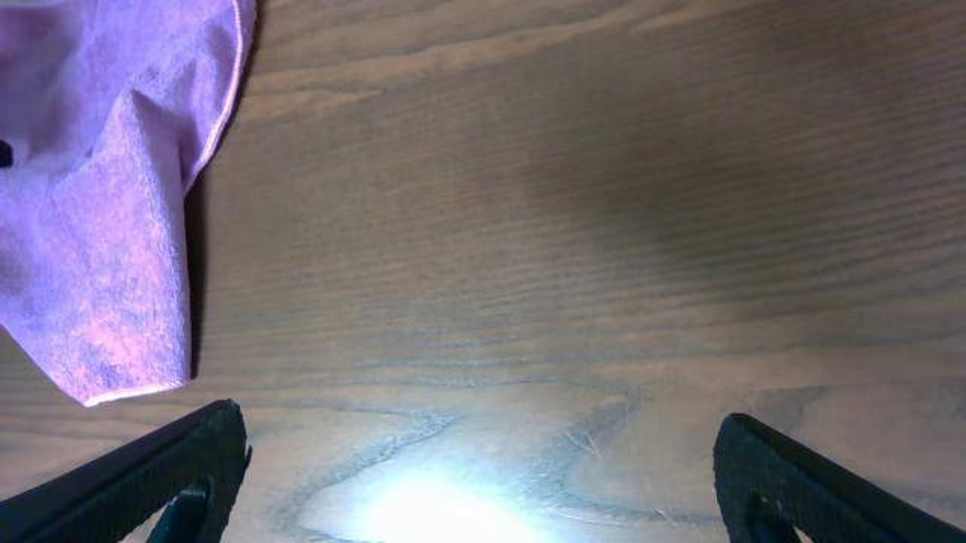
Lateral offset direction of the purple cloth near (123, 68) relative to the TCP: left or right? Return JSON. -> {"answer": "left"}
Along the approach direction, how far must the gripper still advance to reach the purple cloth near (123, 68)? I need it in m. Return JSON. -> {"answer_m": 0.277}
